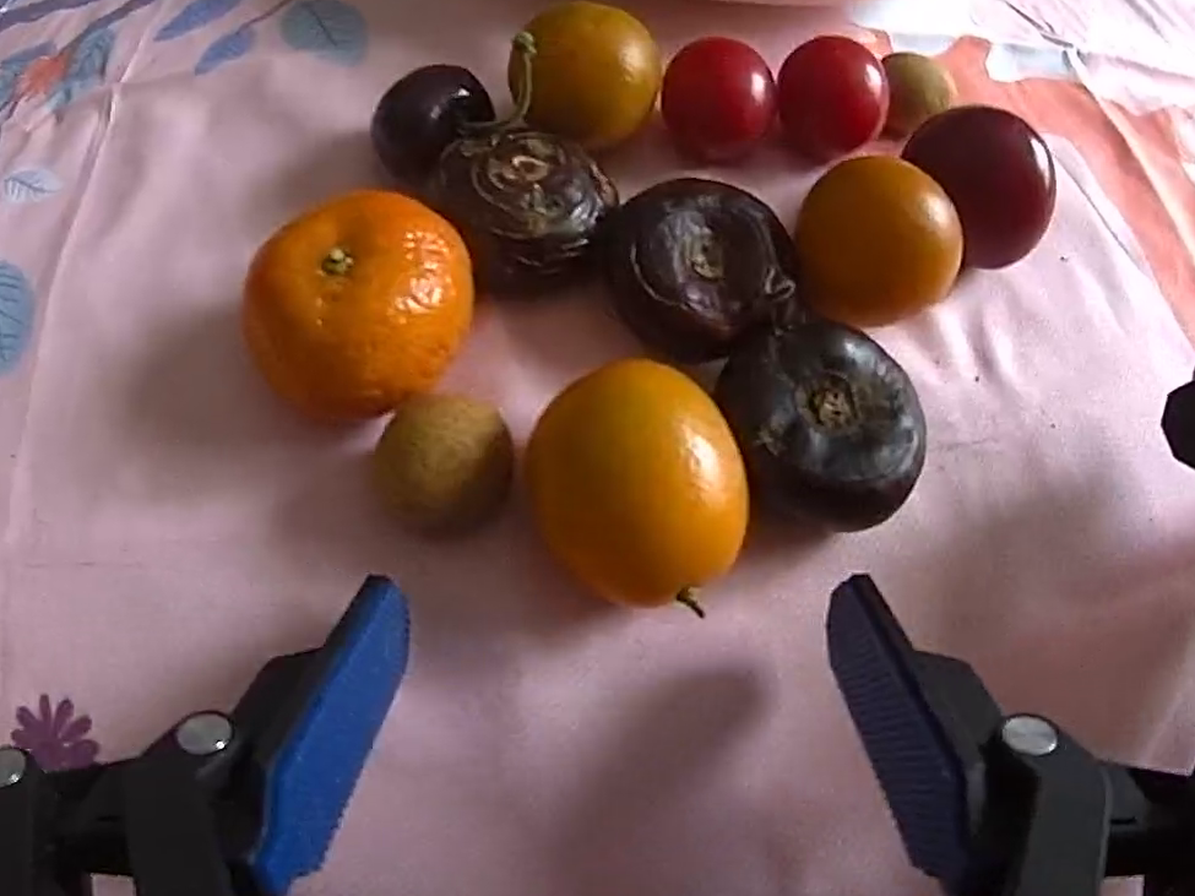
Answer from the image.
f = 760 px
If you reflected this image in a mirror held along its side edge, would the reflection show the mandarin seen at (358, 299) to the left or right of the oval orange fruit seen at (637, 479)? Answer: Right.
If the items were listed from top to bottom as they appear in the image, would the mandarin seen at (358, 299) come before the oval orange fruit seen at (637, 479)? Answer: Yes.
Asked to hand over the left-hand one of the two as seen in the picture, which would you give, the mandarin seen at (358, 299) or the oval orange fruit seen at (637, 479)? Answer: The mandarin.
